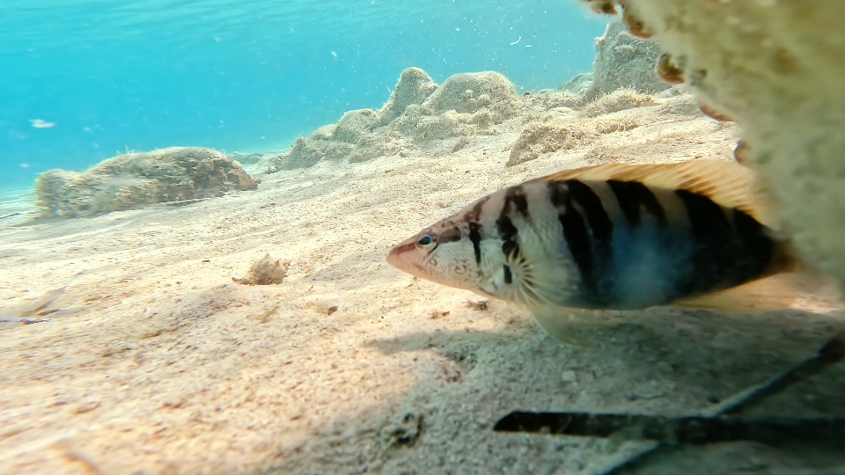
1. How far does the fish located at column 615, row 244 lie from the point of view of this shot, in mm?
166 mm
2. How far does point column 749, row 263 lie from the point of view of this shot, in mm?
165 mm
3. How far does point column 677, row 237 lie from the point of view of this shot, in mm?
164 mm
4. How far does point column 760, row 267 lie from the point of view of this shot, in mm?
166 mm
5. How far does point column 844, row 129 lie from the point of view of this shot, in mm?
114 mm
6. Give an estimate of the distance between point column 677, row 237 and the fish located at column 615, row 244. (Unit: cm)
2.0 cm
